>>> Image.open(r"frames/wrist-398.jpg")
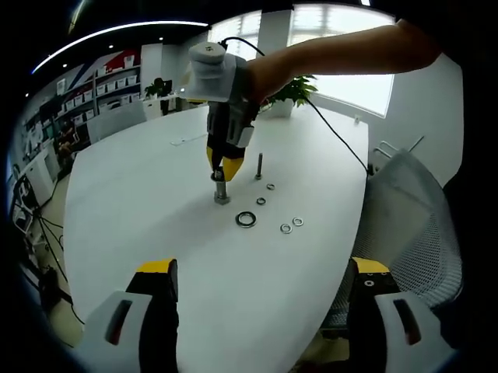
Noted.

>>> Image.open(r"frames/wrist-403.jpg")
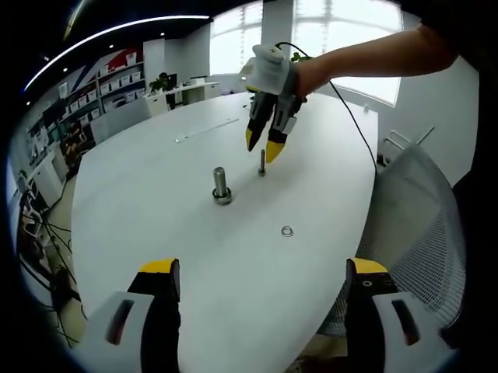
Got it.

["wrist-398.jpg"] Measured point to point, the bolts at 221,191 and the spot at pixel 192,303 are 19.1 centimeters apart.
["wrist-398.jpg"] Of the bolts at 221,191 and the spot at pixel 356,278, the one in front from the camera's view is the spot at pixel 356,278.
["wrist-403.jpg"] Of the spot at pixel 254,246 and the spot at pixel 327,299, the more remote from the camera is the spot at pixel 254,246.
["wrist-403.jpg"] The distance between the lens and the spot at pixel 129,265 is 18.1 centimeters.
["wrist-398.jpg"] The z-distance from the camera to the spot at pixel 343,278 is 19.3 centimeters.
